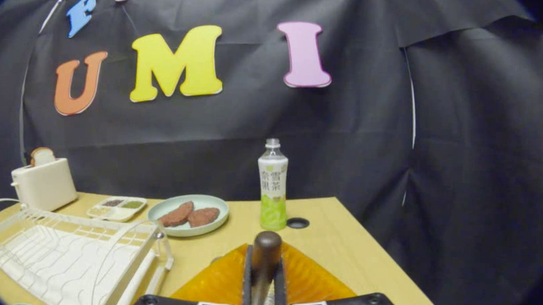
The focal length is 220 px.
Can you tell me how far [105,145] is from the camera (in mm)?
603

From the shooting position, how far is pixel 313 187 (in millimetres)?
697

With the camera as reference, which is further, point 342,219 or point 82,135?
point 82,135

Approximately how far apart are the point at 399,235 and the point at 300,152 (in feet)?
1.810

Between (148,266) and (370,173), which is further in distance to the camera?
(370,173)

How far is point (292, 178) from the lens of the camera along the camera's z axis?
2.257 feet

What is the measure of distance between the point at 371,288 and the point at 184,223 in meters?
0.416

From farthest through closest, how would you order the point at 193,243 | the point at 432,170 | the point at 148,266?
the point at 432,170 > the point at 193,243 > the point at 148,266

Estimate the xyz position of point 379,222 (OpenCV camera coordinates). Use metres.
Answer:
(0.418, 0.303, 0.724)

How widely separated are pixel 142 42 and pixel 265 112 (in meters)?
0.542

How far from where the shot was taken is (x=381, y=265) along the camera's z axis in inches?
11.26

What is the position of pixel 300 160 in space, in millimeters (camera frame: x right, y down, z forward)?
(93, 30, 683)

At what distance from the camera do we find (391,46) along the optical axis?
627mm

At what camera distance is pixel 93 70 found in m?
0.555

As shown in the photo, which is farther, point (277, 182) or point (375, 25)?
point (375, 25)

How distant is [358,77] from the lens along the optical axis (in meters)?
0.662

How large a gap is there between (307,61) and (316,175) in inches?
16.67

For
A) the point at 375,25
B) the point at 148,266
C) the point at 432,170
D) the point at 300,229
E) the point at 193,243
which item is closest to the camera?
the point at 148,266

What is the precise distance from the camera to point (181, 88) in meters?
0.618

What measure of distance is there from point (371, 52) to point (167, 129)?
761 mm

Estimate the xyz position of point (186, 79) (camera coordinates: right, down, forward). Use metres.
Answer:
(-0.265, -0.266, 0.616)

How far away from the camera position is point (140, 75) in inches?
23.35

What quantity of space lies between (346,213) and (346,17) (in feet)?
2.497
